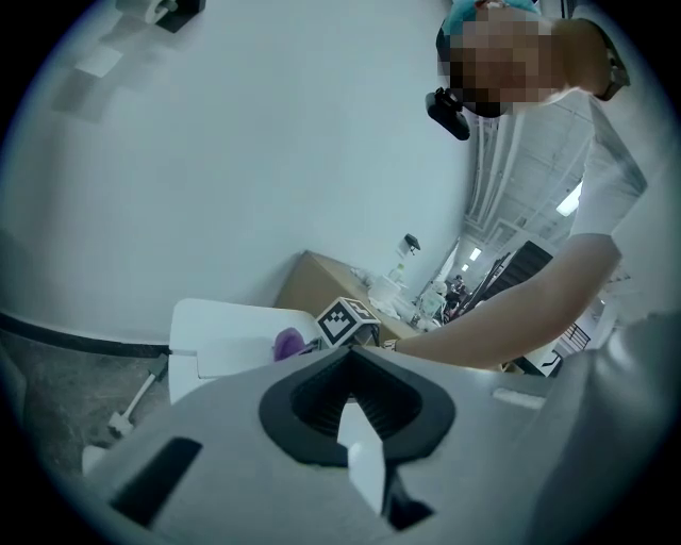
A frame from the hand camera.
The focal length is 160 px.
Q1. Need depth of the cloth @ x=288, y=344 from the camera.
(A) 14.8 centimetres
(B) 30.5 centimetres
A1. B

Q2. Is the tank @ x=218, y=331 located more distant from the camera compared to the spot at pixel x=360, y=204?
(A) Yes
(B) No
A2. B

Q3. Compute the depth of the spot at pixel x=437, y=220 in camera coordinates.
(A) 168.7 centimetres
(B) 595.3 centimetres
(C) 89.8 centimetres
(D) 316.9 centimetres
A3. A

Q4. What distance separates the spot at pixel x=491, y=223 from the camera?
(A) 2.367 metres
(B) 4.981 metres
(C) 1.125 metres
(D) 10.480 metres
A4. A

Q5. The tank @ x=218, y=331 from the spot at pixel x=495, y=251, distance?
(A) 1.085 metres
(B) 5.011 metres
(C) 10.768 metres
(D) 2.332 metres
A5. B

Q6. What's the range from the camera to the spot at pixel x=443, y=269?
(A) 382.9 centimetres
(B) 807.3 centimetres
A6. A

